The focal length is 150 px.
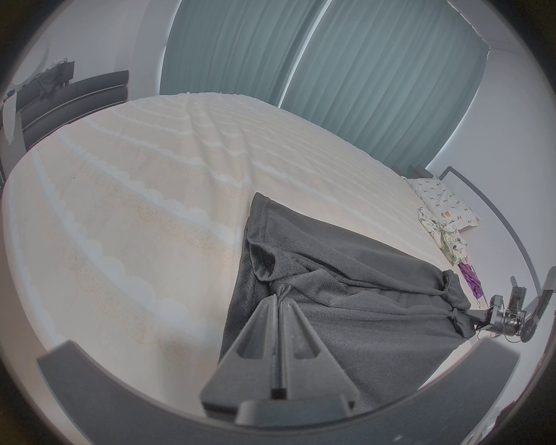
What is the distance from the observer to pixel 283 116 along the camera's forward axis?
719 millimetres

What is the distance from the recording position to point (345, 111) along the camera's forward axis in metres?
1.161

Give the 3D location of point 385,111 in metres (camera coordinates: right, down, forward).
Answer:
(1.053, -1.084, 1.052)

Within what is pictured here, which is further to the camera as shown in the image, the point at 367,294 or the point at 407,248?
the point at 407,248

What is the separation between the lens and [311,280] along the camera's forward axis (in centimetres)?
11.2

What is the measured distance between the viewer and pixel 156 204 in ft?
0.398

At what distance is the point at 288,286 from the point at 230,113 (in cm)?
55.2

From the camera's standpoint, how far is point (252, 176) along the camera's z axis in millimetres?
203

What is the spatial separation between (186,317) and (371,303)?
0.514ft

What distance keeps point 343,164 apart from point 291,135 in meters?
0.198

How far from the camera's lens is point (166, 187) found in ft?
0.456

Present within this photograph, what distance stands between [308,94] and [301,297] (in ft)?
5.390

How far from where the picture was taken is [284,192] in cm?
21.2

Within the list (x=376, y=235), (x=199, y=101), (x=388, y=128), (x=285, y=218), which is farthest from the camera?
(x=388, y=128)

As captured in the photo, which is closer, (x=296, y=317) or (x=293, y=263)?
(x=296, y=317)

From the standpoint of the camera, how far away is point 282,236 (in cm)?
12.9

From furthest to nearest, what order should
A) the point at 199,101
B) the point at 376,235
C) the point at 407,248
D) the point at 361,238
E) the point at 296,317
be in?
the point at 199,101 > the point at 407,248 > the point at 376,235 > the point at 361,238 > the point at 296,317

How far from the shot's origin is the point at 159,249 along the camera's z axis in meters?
0.098

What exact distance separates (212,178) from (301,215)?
118mm

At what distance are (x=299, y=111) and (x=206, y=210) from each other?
1571 mm

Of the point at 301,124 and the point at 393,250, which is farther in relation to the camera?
the point at 301,124

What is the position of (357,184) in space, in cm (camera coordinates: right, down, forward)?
(21.6, -10.2, 37.1)

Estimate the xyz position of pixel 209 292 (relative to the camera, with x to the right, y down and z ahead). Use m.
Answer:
(-0.047, 0.049, 0.095)
